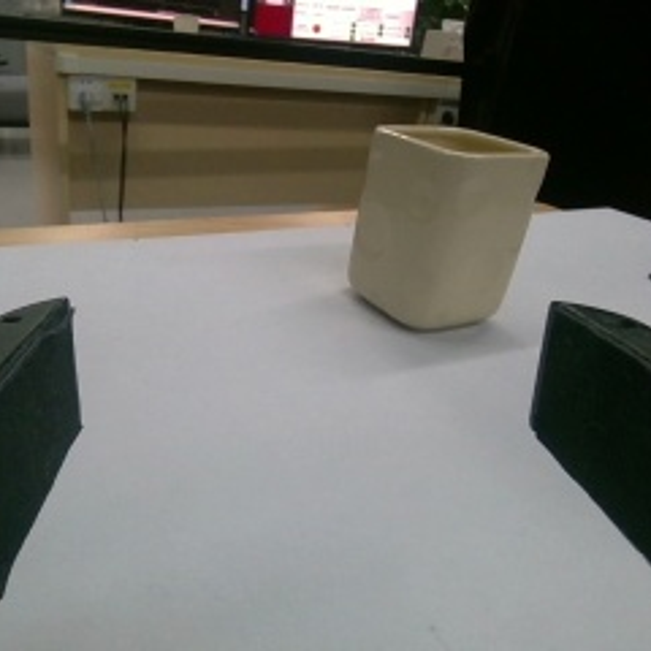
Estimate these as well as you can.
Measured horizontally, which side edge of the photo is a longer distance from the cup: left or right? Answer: left
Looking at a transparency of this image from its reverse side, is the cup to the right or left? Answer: left
